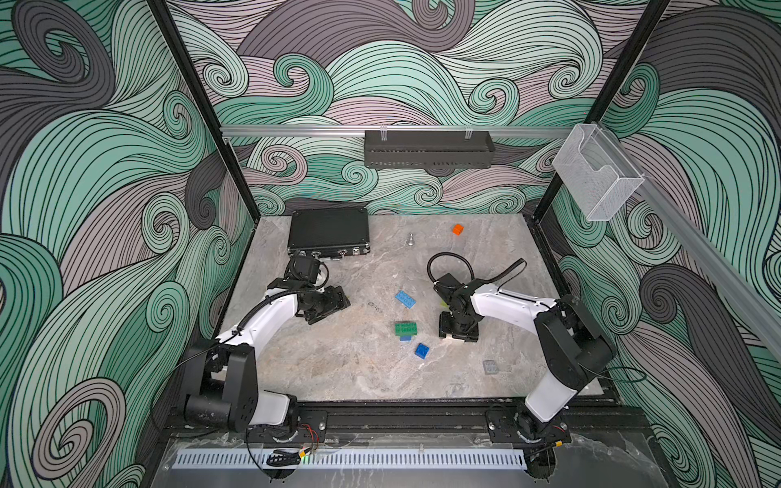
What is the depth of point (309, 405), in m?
0.803
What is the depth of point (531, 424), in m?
0.648
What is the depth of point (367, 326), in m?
0.930
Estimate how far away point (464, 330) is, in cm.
77.8
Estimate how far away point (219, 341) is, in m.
0.458
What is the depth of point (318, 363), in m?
0.856
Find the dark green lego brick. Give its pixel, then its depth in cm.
(401, 329), 86.6 cm
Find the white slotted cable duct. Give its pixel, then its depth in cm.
(186, 458), 70.9 cm
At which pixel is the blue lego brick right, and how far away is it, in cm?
(421, 350), 86.1 cm
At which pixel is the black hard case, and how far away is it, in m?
(349, 233), 1.105 m
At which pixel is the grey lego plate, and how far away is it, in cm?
(490, 367), 83.1 cm
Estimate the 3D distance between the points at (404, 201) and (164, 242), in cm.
81.4
